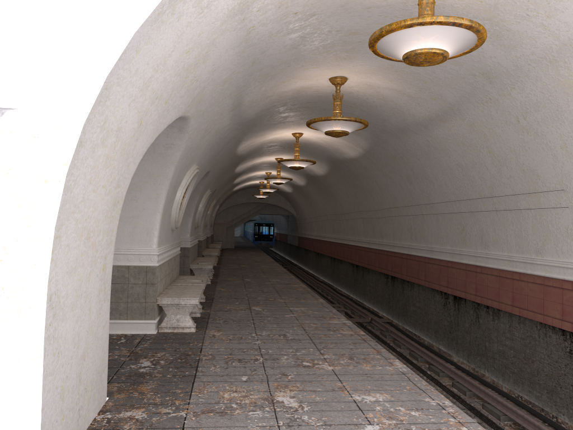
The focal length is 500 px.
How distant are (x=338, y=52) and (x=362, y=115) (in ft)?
11.0

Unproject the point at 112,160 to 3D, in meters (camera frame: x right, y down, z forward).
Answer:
(-1.32, -0.41, 3.76)

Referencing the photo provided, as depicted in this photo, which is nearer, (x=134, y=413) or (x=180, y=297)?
(x=134, y=413)

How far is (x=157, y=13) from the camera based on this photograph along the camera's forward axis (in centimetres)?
305

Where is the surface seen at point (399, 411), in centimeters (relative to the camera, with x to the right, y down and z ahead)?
(99, 172, 436)

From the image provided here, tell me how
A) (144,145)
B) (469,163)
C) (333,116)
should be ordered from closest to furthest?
1. (144,145)
2. (333,116)
3. (469,163)

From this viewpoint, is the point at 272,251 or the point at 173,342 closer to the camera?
the point at 173,342

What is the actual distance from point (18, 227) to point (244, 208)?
28.3 meters

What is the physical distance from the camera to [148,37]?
10.4 feet

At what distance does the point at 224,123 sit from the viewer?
322 inches

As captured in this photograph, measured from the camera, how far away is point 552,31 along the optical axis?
16.4 feet

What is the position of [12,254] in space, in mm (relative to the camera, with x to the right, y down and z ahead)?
(-2440, 351, 4421)

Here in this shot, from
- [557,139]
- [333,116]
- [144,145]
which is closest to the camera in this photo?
[144,145]

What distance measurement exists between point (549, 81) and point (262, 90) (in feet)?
13.0

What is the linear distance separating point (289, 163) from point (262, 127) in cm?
174

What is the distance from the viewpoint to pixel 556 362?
703 centimetres

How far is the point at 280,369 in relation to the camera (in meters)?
5.54

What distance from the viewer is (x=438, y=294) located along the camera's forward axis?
11.0 metres

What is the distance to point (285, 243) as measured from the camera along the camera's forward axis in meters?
41.5

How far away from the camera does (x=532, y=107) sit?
6.25 meters

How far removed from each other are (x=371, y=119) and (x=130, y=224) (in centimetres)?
535

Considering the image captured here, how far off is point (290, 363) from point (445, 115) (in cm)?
475

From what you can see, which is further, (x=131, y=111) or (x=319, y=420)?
(x=319, y=420)
